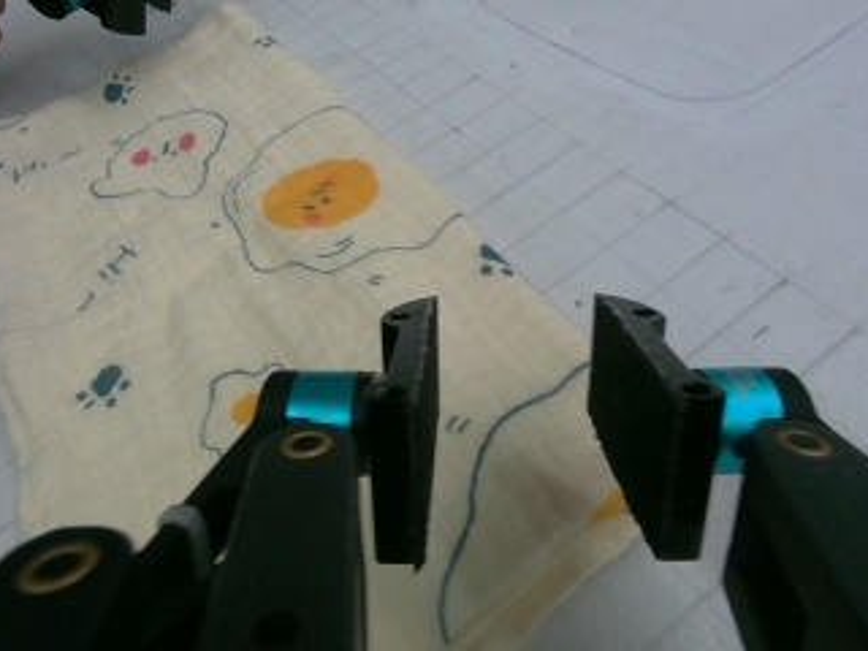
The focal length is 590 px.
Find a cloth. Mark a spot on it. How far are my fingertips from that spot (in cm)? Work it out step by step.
Where the fingertips would meet: at (501, 359), depth ≈ 11.2 cm
Cloth: at (202, 223), depth ≈ 20.9 cm
Ahead = object depth − fingertip depth = 20.9 − 11.2 = 9.7 cm
Right of the fingertips ≈ -9.9 cm
Down from the fingertips ≈ -4.3 cm
Distance = √(ahead² + right² + down²) = √(9.7² + (-9.9)² + (-4.3)²) = 14.5 cm
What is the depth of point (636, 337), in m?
0.083
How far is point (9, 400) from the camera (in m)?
0.183
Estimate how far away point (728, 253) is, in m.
0.156
